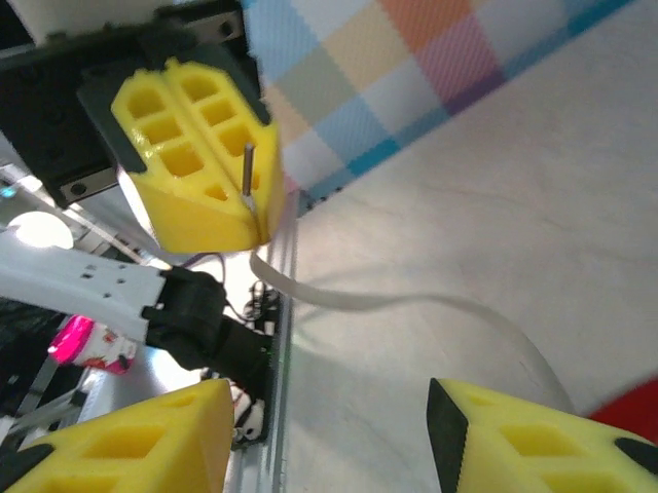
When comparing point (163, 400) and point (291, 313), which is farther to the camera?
point (291, 313)

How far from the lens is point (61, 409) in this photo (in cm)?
74.6

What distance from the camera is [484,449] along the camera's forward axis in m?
0.063

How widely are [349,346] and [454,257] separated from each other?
0.452 feet

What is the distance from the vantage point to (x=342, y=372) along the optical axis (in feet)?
1.301

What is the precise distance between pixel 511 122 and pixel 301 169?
336mm

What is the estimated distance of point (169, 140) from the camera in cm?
12.7

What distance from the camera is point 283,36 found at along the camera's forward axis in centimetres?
52.6

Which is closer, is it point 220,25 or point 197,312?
point 220,25

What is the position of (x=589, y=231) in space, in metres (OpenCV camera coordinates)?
(0.210, -0.013, 0.316)

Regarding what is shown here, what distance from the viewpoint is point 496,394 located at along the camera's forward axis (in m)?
0.080

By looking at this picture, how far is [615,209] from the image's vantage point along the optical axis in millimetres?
313

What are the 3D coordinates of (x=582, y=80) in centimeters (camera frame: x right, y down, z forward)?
(26.8, -17.4, 41.5)

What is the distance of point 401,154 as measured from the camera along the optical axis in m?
0.552

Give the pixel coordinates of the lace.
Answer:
(350, 300)

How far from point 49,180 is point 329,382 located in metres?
0.314

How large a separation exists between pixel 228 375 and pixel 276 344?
0.213 feet

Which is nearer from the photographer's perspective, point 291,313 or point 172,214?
point 172,214
